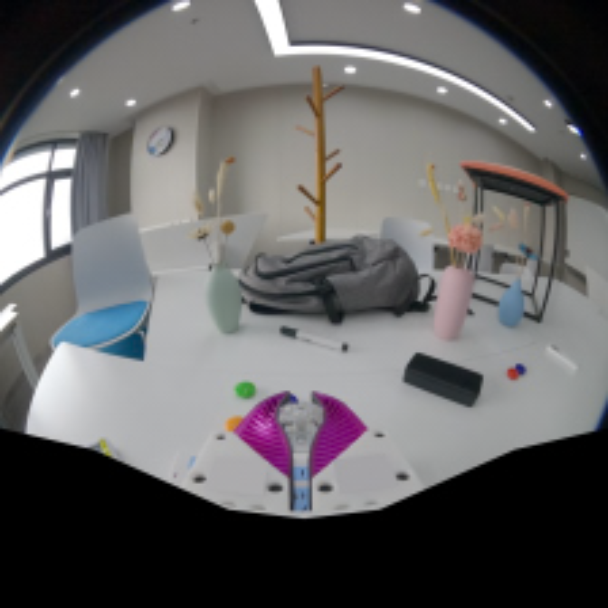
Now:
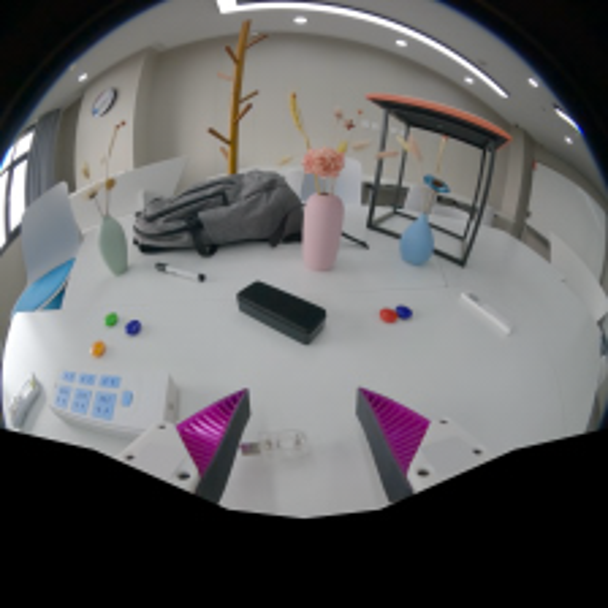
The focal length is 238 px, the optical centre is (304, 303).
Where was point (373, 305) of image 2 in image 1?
[499, 366]
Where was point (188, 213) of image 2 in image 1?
[316, 275]
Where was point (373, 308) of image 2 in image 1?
[500, 368]
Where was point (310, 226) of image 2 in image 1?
[444, 298]
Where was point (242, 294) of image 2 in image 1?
[410, 366]
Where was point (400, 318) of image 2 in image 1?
[520, 376]
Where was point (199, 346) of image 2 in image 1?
[378, 420]
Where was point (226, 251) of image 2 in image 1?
[354, 318]
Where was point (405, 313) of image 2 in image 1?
[522, 370]
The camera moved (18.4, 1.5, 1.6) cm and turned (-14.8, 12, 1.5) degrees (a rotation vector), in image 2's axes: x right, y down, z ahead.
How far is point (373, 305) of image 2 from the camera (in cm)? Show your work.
In image 1: (499, 366)
Lens distortion: too large to triangulate
Depth by eye ≈ 41.0 cm
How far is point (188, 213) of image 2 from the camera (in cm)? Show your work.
In image 1: (316, 275)
Lens distortion: too large to triangulate
Depth by eye ≈ 49.3 cm
